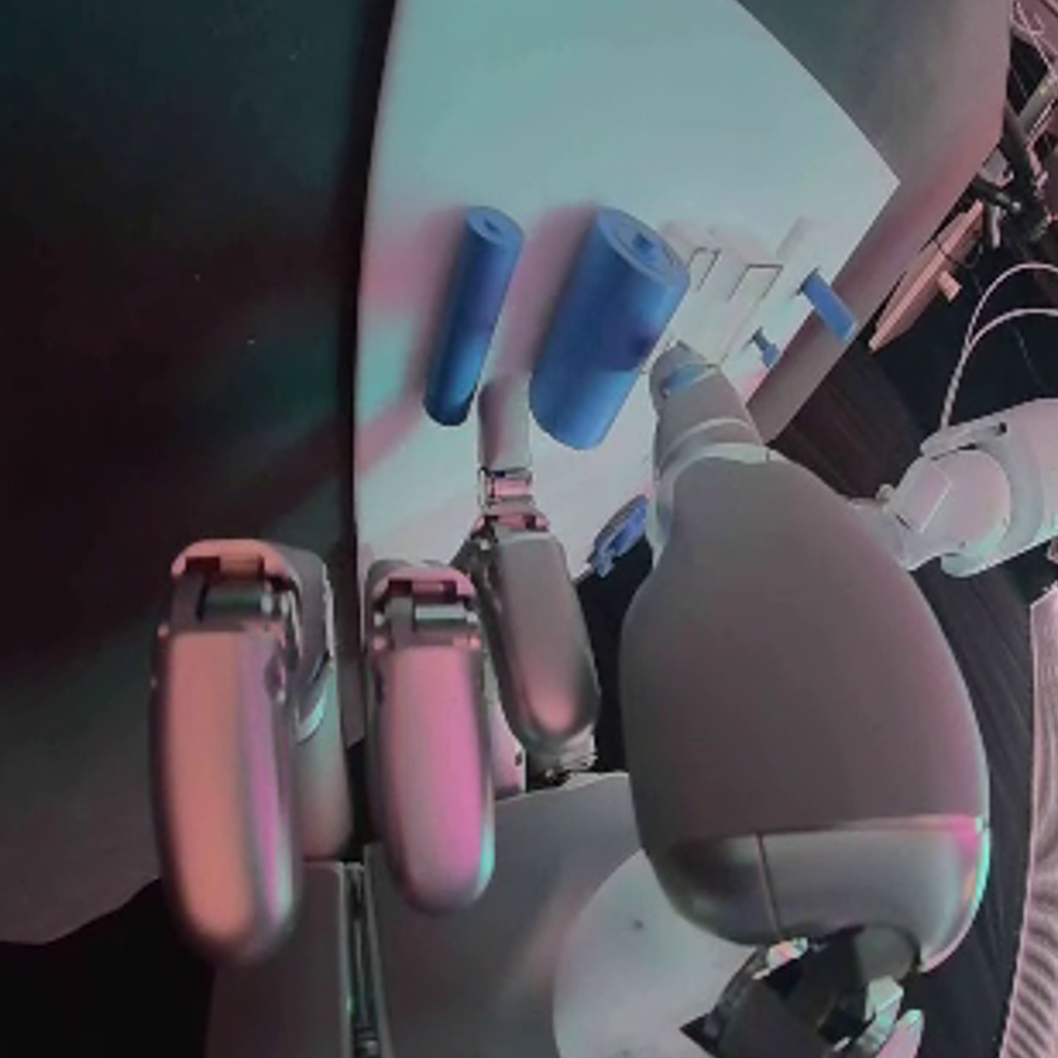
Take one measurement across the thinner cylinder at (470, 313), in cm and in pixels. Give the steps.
Real size ≈ 4.6 cm
Edge pixels: (440, 420), (498, 215)
Size in pixels = √((498 − 440)² + (420 − 215)²) = 213 px
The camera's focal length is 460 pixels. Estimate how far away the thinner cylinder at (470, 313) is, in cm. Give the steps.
Distance from the camera = focal length × real size / size in pixels = 460 × 4.6 / 213 = 9.9 cm
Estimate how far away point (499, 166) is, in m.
0.094
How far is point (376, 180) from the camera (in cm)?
7.7
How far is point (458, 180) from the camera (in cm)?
9.0
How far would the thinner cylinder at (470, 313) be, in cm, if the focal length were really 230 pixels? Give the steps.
Distance from the camera = focal length × real size / size in pixels = 230 × 4.6 / 213 = 5.0 cm
